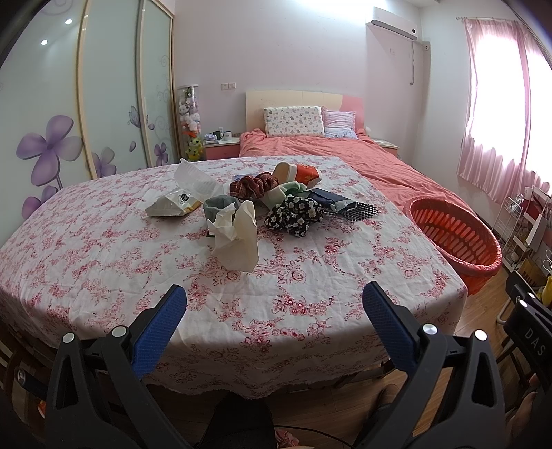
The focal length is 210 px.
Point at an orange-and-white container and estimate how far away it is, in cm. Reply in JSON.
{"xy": [286, 172], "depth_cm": 35.7}
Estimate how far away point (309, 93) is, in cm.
218.2
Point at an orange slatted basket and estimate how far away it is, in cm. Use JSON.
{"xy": [432, 219], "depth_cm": 47.0}
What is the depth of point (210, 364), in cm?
18.2
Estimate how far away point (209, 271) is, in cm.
24.8
